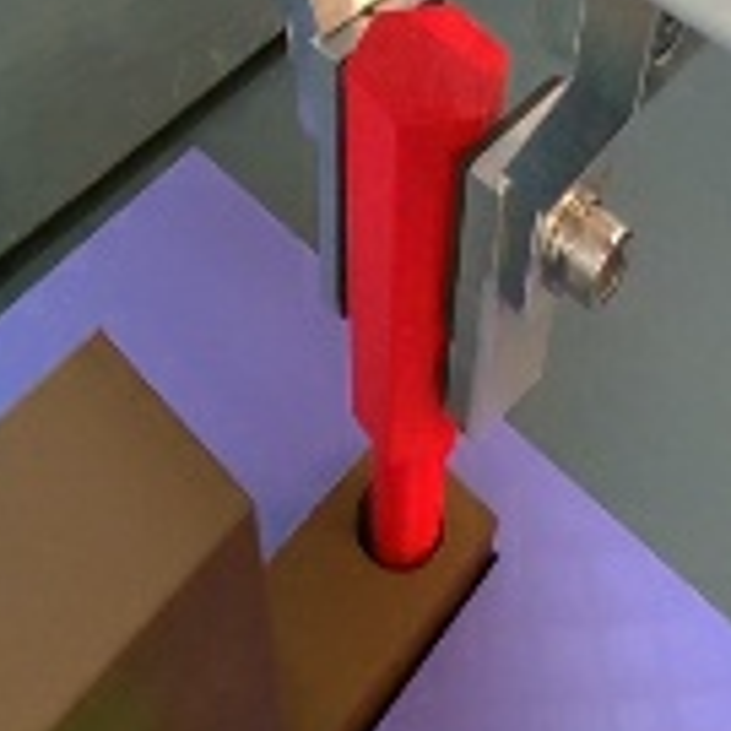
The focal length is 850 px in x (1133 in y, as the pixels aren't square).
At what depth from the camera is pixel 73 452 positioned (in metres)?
0.103

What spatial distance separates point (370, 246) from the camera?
13.6 centimetres

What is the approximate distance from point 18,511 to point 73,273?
14.3 centimetres

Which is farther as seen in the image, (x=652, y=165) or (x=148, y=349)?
(x=652, y=165)

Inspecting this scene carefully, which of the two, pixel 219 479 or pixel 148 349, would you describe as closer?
pixel 219 479

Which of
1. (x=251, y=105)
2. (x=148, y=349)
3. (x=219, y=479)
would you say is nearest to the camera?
(x=219, y=479)

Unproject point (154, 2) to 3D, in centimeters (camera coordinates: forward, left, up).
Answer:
(33.6, 8.0, 10.3)

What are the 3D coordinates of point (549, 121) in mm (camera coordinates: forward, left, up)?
(112, -24, 23)

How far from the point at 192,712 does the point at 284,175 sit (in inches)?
9.46

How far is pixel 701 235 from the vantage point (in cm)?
31.1

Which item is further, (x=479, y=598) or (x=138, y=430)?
(x=479, y=598)

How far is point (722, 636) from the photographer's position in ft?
0.570

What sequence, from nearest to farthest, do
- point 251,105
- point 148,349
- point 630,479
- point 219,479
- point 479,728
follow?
point 219,479
point 479,728
point 148,349
point 630,479
point 251,105

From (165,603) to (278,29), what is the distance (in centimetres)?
29.7

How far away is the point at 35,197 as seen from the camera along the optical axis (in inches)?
12.25

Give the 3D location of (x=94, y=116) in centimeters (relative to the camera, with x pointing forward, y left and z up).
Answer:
(32.3, 10.0, 6.8)

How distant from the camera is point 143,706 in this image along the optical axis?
0.323 feet

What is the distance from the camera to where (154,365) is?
0.215 meters

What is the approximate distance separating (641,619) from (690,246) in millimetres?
161

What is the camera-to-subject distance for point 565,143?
0.364 ft

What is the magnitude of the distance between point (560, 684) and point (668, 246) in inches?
6.86

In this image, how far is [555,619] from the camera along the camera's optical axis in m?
0.177

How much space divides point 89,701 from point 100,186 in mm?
264
